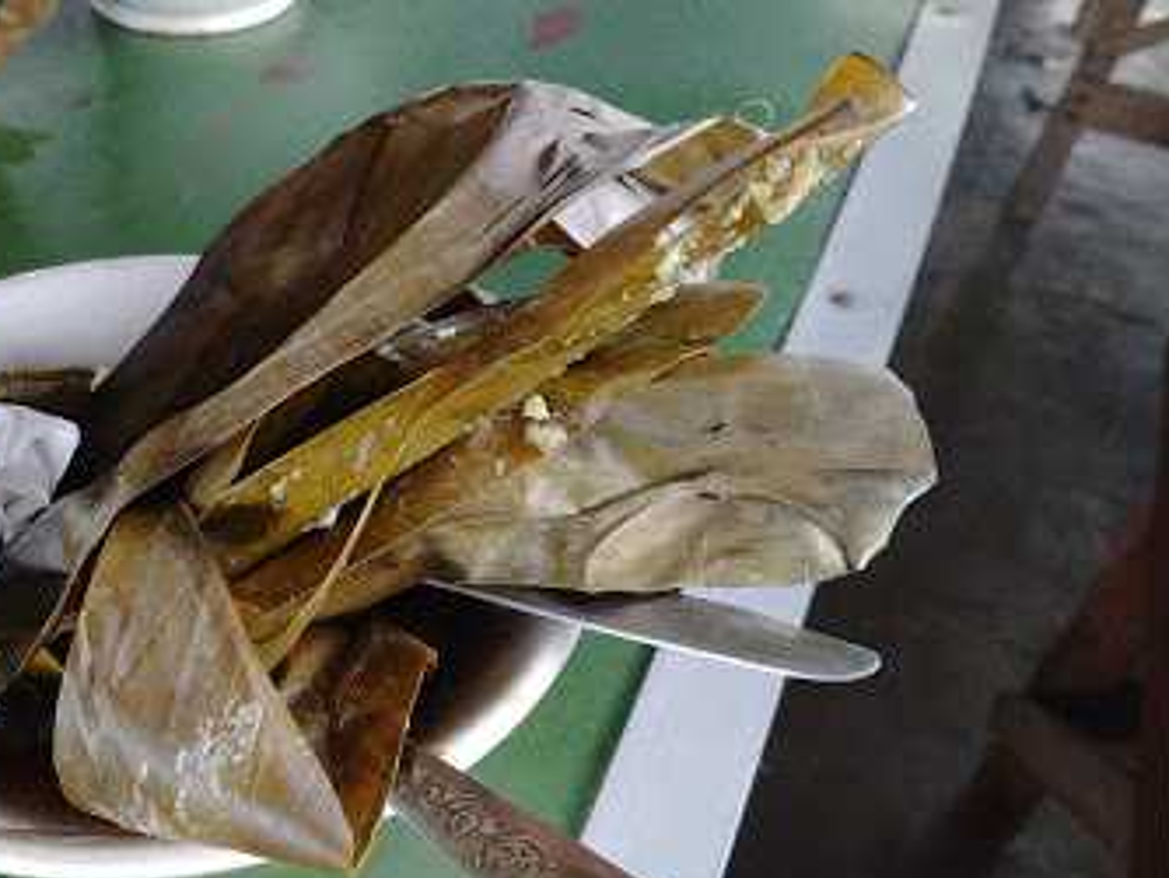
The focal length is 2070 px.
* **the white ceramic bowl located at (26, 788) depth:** 414 millimetres
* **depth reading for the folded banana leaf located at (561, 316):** 394 millimetres
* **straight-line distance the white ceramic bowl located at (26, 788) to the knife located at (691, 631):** 135 millimetres
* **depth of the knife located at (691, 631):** 406 millimetres
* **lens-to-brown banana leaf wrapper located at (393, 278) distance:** 400 millimetres
